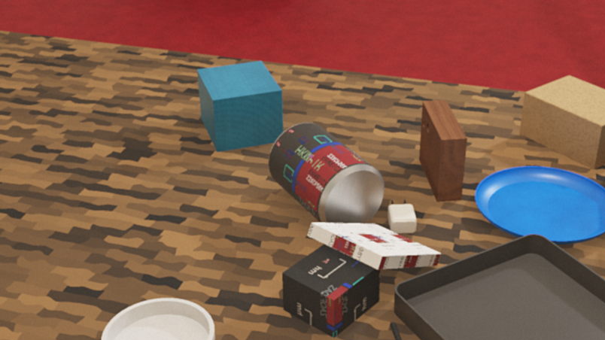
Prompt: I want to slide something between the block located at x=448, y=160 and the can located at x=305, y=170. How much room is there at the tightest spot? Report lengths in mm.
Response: 67

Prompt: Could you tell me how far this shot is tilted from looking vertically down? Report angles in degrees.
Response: 60

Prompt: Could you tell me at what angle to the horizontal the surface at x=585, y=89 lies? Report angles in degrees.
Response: 0

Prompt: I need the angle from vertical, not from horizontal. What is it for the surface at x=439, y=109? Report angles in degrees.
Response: 90

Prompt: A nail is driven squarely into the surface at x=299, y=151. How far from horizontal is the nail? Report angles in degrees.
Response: 54

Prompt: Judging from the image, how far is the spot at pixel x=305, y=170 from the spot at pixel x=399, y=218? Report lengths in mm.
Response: 102

